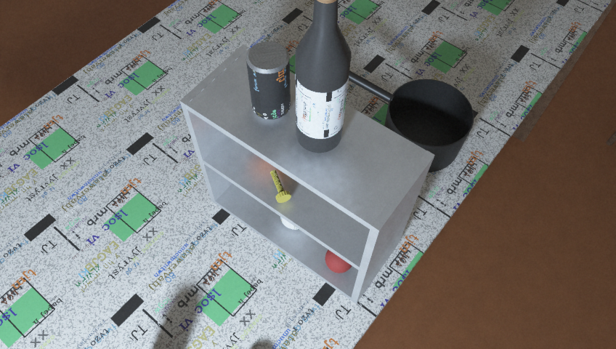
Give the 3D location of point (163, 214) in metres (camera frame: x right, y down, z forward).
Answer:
(-0.333, 0.091, 1.182)

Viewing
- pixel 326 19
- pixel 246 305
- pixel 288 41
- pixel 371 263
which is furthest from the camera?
pixel 288 41

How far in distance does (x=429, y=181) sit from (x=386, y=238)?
383 millimetres

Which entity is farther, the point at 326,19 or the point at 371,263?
the point at 371,263

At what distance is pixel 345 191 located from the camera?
0.80 meters

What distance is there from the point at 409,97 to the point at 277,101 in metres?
0.56

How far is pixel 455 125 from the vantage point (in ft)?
4.28

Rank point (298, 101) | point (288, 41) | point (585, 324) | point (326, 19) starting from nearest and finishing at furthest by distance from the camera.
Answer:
point (326, 19) → point (298, 101) → point (288, 41) → point (585, 324)

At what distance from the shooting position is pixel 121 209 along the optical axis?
118.8 centimetres

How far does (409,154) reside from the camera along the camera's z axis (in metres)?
0.84

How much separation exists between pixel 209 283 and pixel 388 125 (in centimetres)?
54.2

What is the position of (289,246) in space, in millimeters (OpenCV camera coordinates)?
(-41, 157, 1130)

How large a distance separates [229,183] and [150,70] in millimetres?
443

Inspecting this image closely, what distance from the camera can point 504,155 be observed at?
2341mm

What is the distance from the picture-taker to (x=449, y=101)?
127.8cm

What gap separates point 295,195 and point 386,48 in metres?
0.66

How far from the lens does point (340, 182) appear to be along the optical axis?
2.648 feet

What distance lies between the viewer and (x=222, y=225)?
117.0cm

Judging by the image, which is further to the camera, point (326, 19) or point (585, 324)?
point (585, 324)

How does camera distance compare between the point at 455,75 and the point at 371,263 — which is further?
the point at 455,75

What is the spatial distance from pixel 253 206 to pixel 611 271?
5.368 feet

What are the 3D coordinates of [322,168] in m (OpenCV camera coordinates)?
(0.024, -0.010, 0.821)

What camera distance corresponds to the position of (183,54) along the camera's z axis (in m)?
1.44
